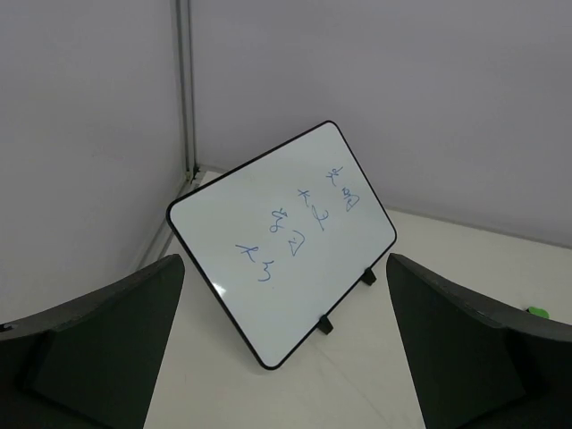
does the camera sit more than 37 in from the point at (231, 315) no
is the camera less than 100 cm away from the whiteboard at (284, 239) yes
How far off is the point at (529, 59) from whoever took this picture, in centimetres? 61.5 cm
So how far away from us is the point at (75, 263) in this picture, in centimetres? 50.1 cm
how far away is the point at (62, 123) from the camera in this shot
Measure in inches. 16.1 in
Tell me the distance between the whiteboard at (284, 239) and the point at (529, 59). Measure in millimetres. 539 mm
